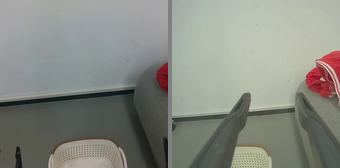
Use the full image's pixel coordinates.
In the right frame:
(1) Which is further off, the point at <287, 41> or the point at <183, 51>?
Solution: the point at <183, 51>
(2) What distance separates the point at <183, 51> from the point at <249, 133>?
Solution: 61.3 cm
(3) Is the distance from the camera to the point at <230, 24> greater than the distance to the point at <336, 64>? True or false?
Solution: true
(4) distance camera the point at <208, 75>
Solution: 76.4 cm
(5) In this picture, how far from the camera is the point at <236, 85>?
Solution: 76.1 cm
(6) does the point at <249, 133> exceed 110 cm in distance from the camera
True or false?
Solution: false
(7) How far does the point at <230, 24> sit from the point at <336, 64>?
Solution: 55.0 cm
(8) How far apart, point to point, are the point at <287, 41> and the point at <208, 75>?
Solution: 51.3 cm
